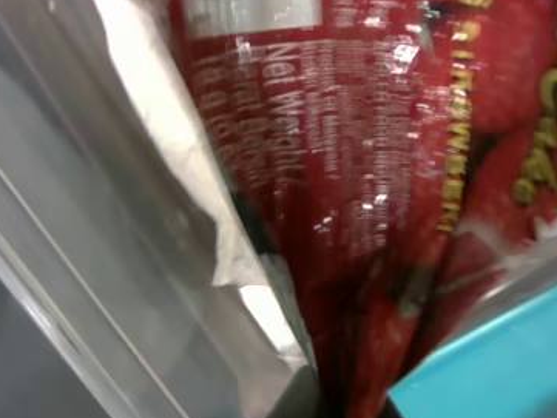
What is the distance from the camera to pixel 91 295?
214 mm

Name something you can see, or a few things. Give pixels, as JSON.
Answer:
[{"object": "red snack wrapper", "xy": [414, 136]}]

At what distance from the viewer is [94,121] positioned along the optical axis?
19.7 cm

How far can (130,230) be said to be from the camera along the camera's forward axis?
0.677 feet

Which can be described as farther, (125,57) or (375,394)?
(125,57)

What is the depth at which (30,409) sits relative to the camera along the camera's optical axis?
0.733 feet

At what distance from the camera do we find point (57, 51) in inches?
7.65

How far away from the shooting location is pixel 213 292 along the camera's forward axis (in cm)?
21.0

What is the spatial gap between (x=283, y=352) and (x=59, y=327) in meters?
0.093

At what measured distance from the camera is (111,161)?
0.201 meters

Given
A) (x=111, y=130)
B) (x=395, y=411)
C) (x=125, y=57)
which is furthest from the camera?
(x=111, y=130)

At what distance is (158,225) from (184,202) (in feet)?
0.048

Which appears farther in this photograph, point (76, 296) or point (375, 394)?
point (76, 296)

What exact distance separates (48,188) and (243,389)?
0.114 m

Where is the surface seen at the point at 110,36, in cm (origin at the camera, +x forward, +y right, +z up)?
(16.9, -5.3, 5.6)

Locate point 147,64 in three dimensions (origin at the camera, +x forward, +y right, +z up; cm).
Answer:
(16.7, -4.1, 4.7)

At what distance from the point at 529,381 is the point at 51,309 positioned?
21.4cm

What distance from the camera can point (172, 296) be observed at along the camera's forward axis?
0.701 feet
